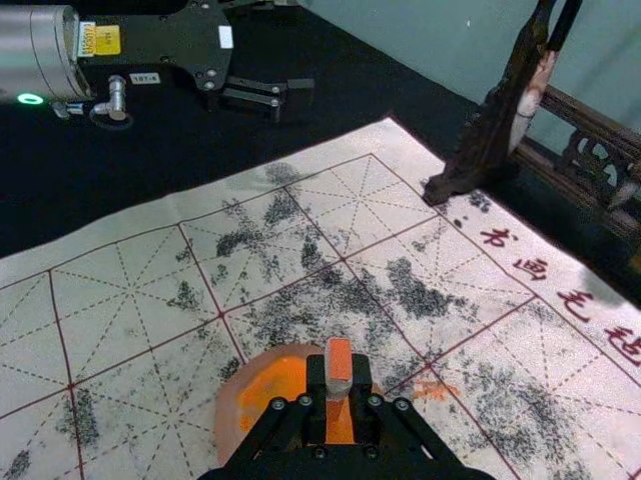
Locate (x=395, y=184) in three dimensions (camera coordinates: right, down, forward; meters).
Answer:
(0.070, -0.051, 0.359)

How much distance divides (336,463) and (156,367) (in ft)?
0.600

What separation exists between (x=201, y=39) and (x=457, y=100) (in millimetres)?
310

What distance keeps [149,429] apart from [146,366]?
39 millimetres

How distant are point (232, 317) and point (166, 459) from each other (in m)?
0.090

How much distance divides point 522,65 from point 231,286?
9.93 inches

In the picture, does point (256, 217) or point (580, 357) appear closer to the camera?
point (580, 357)

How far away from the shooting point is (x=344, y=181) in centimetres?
36.2

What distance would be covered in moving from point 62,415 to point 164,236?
0.461 feet

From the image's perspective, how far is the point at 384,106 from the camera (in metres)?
0.446

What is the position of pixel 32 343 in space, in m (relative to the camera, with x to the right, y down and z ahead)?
(-0.187, 0.068, 0.255)

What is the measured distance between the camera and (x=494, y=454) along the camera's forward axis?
0.688ft

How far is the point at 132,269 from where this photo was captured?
294 millimetres

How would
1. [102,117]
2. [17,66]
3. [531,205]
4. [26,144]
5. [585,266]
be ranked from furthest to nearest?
[26,144] > [531,205] > [585,266] > [102,117] > [17,66]

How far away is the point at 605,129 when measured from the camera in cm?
23.5

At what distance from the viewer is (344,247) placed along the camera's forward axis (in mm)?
309

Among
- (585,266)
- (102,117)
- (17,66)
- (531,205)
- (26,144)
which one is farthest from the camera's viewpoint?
(26,144)

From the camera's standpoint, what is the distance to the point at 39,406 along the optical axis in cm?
23.0

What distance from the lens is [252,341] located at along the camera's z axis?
0.256 metres

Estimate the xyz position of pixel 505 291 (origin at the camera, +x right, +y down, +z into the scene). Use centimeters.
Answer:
(13.3, 3.7, 27.9)

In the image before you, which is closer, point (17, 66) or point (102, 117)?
point (17, 66)

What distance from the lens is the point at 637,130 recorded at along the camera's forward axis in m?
0.327

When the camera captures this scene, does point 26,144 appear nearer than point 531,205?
No
